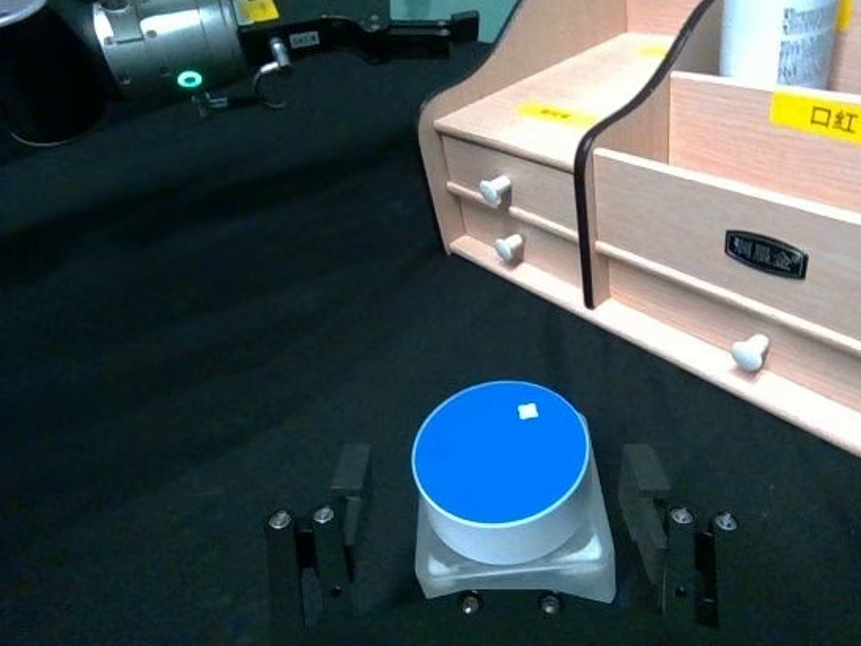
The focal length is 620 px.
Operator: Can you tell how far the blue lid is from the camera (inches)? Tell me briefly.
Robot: It's roughly 7.3 inches from the lens.
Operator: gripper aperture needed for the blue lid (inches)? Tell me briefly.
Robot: About 2.1 inches.
